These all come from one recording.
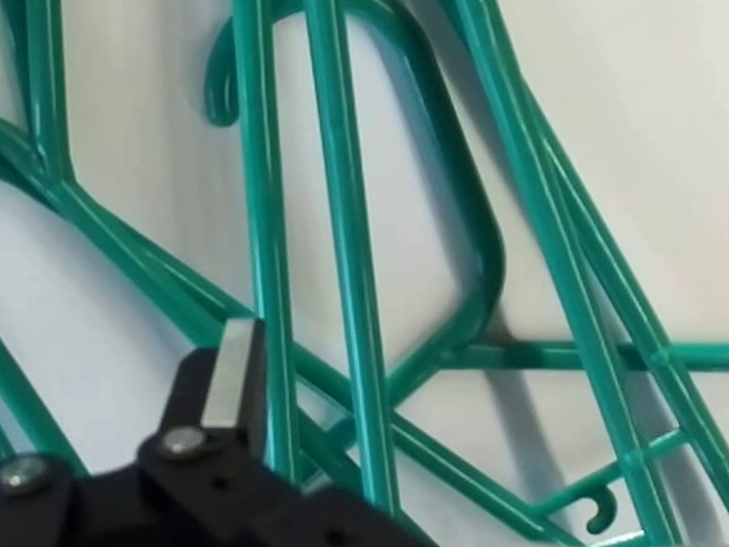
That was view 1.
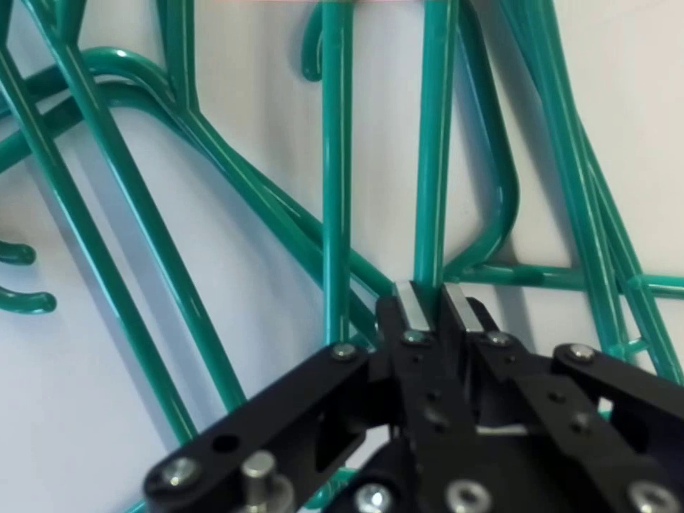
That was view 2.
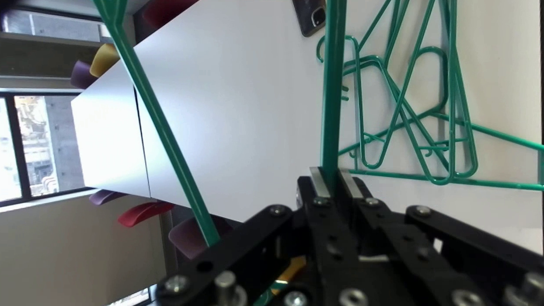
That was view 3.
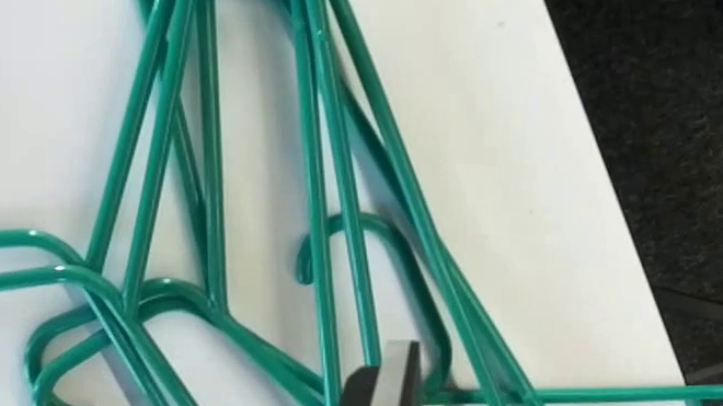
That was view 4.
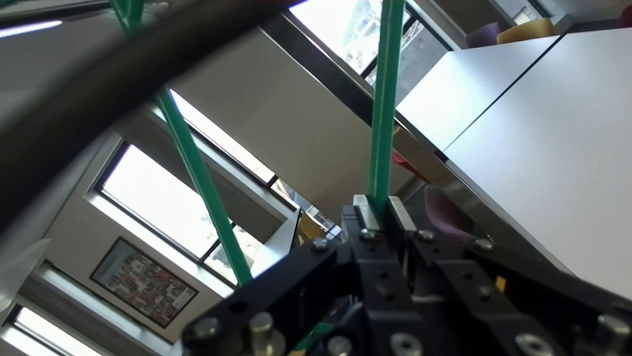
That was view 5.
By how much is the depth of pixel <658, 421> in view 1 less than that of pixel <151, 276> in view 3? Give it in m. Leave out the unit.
2.974
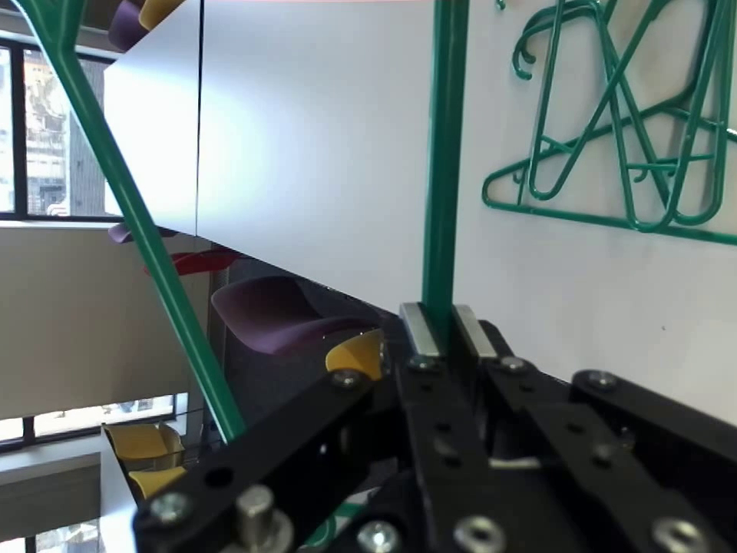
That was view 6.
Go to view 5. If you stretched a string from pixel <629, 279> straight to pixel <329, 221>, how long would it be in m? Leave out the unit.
3.210
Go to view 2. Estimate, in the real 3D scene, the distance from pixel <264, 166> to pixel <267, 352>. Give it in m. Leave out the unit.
0.078
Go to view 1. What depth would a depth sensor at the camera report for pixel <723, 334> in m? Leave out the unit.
0.262
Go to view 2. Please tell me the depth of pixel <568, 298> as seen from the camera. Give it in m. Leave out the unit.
0.197
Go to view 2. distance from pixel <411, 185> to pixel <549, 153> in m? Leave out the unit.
0.051
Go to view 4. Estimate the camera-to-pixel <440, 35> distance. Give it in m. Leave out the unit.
0.385
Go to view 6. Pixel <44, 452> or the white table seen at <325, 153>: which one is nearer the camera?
white table seen at <325, 153>
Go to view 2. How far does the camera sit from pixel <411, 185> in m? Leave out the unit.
0.185
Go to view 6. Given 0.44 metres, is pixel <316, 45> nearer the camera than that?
No.
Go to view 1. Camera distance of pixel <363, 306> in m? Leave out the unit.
0.233
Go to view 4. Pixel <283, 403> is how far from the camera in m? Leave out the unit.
0.416
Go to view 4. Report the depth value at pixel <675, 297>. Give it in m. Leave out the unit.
1.157
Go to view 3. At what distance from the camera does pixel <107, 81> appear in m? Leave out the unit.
1.743
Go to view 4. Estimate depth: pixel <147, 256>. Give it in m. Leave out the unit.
0.391
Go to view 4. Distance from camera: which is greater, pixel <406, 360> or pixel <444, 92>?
pixel <444, 92>
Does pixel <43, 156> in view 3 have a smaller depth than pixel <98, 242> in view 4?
No.
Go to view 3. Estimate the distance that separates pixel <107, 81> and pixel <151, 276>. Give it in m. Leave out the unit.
2.334
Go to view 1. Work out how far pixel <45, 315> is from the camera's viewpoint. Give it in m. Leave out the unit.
0.250
